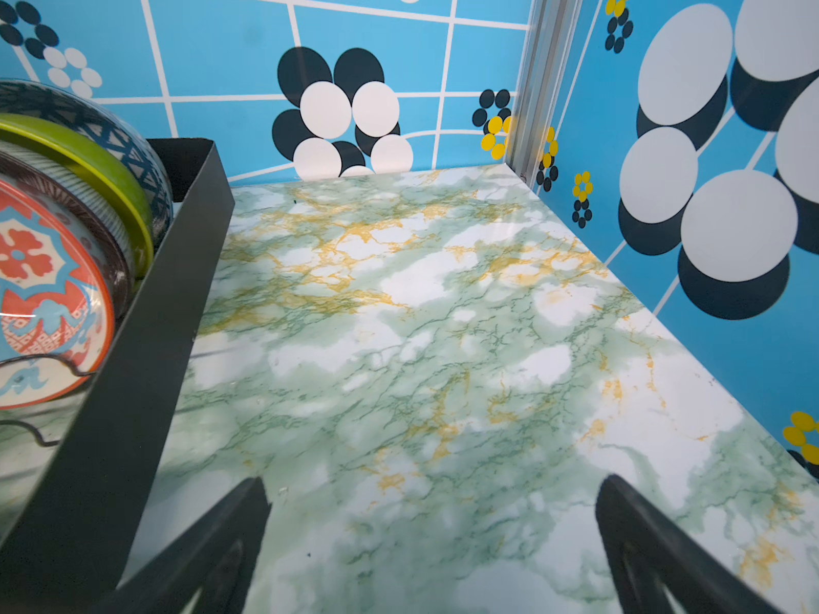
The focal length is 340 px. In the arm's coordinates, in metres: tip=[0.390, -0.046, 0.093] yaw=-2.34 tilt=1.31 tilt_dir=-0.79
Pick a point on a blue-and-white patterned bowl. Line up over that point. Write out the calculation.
Blue-and-white patterned bowl: at (32, 99)
Going straight down, the gripper lands at: (411, 575)
Offset right in the picture ≈ -0.225 m
Offset up in the picture ≈ 0.176 m
Picture right, in the arm's axes = (cos(yaw), sin(yaw)) = (cos(-2.34), sin(-2.34)) = (-0.696, -0.718)
Picture up, in the arm's axes = (-sin(yaw), cos(yaw)) = (0.718, -0.696)
Move = offset right * picture right + offset up * picture up = -0.225 * (-0.696, -0.718) + 0.176 * (0.718, -0.696) = (0.283, 0.039) m
Target = tip + move = (0.390, -0.046) + (0.283, 0.039) = (0.673, -0.007) m
Distance to move = sqrt(0.283^2 + 0.039^2) = 0.286 m
Lined up before moving (within 0.02 m)? 0.286 >= 0.02, so no
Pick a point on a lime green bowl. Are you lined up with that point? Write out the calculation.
Lime green bowl: at (39, 135)
Going straight down, the gripper lands at: (411, 575)
Offset right in the picture ≈ -0.198 m
Offset up in the picture ≈ 0.143 m
Picture right, in the arm's axes = (cos(yaw), sin(yaw)) = (cos(-2.34), sin(-2.34)) = (-0.696, -0.718)
Picture up, in the arm's axes = (-sin(yaw), cos(yaw)) = (0.718, -0.696)
Move = offset right * picture right + offset up * picture up = -0.198 * (-0.696, -0.718) + 0.143 * (0.718, -0.696) = (0.240, 0.043) m
Target = tip + move = (0.390, -0.046) + (0.240, 0.043) = (0.630, -0.003) m
Distance to move = sqrt(0.240^2 + 0.043^2) = 0.244 m
Lined up (within 0.02 m)? 0.244 >= 0.02, so no
